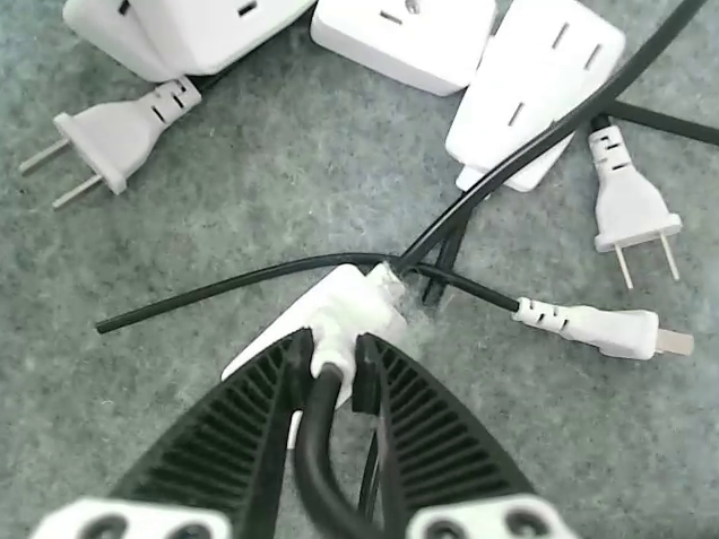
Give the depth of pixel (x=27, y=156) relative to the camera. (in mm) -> 148 mm.
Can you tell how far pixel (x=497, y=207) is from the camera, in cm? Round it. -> Roughly 15 cm from the viewpoint.
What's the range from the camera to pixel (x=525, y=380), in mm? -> About 155 mm.
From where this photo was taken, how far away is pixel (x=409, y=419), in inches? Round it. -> Estimated at 4 in.
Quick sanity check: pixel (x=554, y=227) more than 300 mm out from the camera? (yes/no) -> No.
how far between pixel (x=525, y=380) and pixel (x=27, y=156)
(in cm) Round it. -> I get 16 cm.
